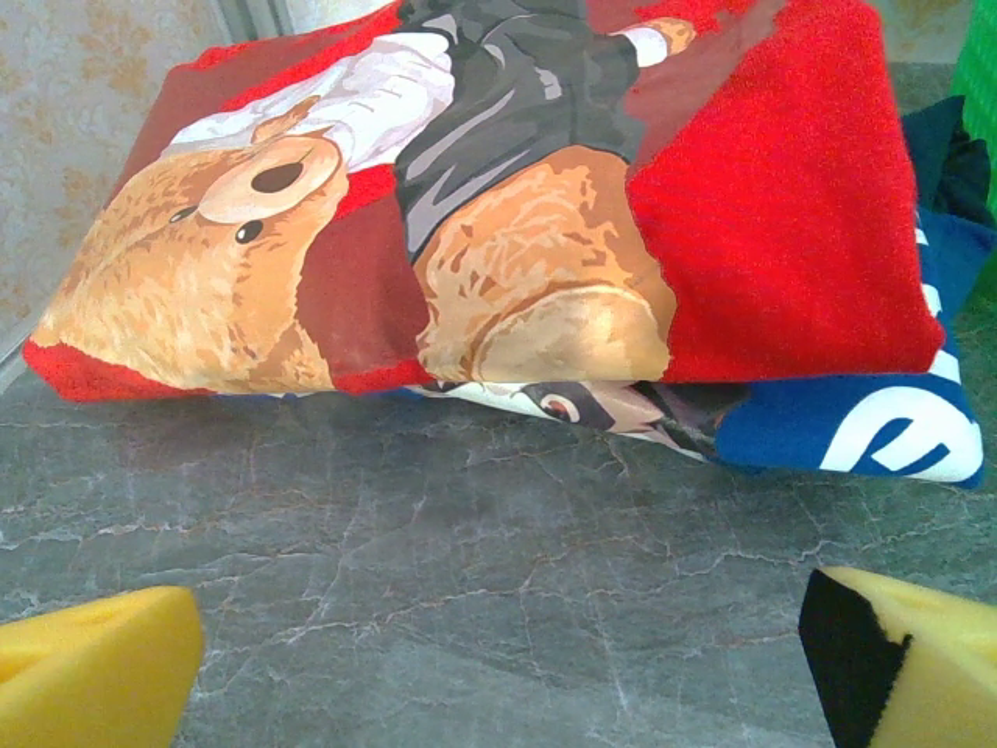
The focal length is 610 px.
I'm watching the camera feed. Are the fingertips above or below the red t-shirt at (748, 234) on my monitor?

below

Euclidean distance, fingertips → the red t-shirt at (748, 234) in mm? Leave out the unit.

82

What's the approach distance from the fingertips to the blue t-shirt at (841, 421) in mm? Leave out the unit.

52

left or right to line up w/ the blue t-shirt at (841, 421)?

right

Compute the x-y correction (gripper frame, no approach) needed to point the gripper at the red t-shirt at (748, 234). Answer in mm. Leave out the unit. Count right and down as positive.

47, -45

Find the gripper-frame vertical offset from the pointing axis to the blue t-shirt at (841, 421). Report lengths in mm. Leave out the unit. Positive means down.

-2

